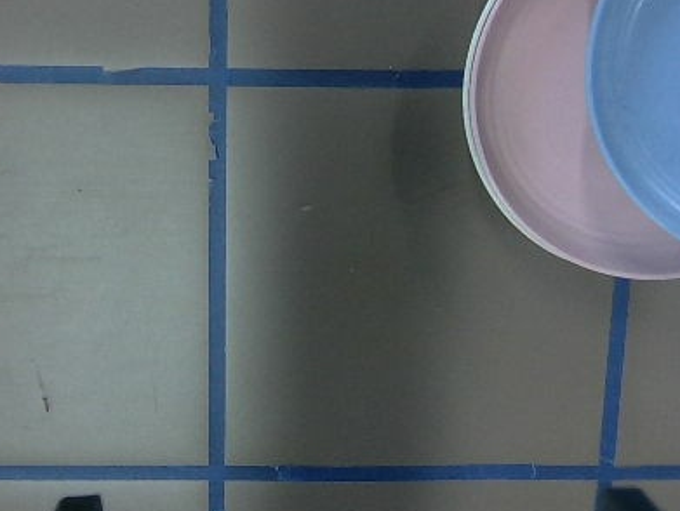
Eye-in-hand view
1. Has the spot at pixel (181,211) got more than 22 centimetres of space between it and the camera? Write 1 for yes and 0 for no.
1
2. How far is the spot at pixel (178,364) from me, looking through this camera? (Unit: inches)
approximately 18.8 inches
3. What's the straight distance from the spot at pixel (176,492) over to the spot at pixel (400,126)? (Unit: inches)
approximately 10.2 inches
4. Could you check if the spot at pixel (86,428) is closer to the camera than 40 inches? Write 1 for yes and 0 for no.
1
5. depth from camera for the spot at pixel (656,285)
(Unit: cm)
approximately 49.4 centimetres
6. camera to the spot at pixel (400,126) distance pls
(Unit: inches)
approximately 18.1 inches
